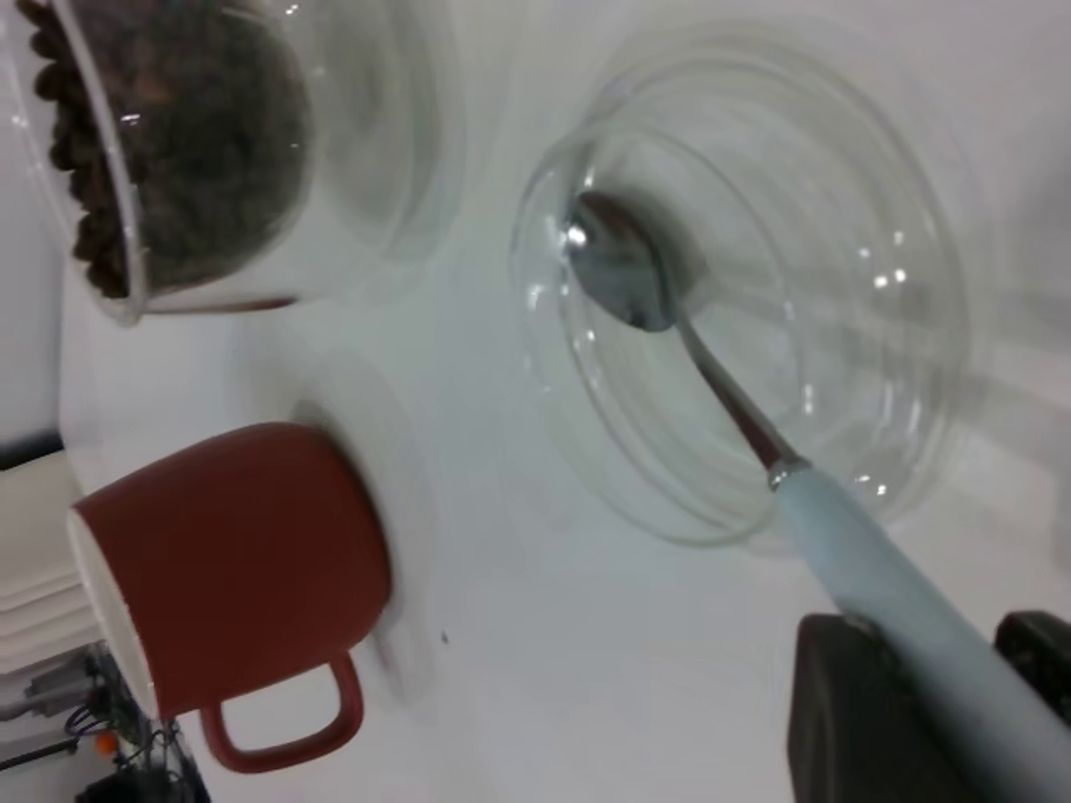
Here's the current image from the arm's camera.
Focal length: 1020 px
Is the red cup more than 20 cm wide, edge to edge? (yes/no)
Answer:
no
